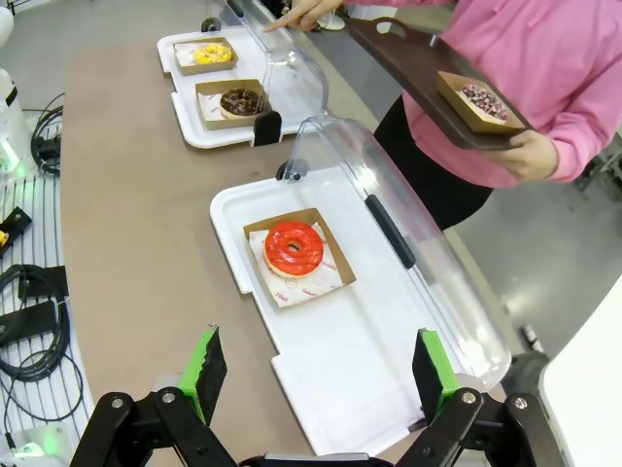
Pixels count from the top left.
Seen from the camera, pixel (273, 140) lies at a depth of 26.2 inches.
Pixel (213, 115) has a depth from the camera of 26.5 inches.
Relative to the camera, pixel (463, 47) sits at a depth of 23.3 inches.
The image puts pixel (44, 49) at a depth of 74.7 inches.
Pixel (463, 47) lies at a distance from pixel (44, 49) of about 117.3 inches.
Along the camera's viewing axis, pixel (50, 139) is 27.1 inches out.
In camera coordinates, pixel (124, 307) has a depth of 17.7 inches.
